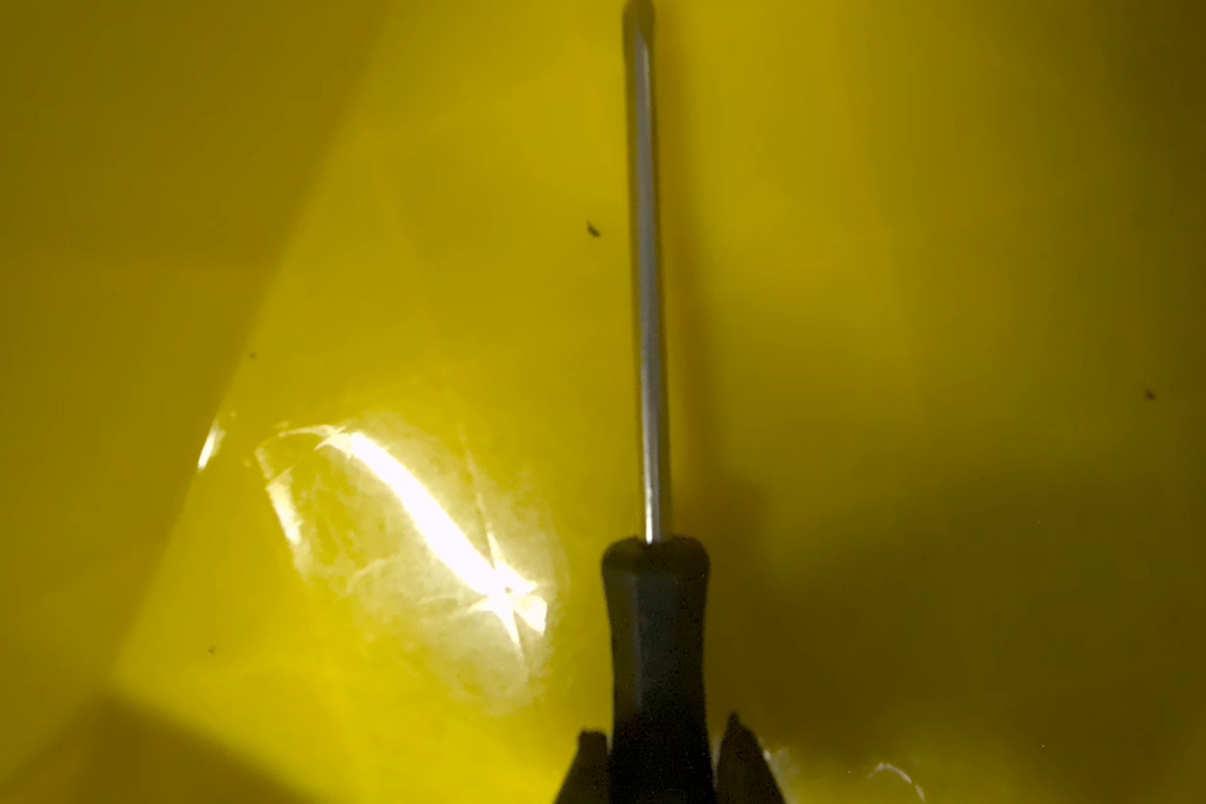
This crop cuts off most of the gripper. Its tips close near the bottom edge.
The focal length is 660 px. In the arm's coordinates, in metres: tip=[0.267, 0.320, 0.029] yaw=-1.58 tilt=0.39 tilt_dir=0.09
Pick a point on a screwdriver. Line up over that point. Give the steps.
Screwdriver: pixel (648, 279)
Spot straight below the gripper: (682, 779)
Offset right in the picture: about -0.006 m
Offset up in the picture: about 0.066 m
Picture right, in the arm's axes = (cos(yaw), sin(yaw)) = (cos(-1.58), sin(-1.58)) = (-0.009, -1.000)
Picture up, in the arm's axes = (-sin(yaw), cos(yaw)) = (1.000, -0.009)
Move = offset right * picture right + offset up * picture up = -0.006 * (-0.009, -1.000) + 0.066 * (1.000, -0.009) = (0.066, 0.005) m
Target = tip + move = (0.267, 0.320) + (0.066, 0.005) = (0.333, 0.325) m
Length of the move = sqrt(0.066^2 + 0.005^2) = 0.066 m
Lined up already (within 0.02 m)? 0.066 >= 0.02, so no
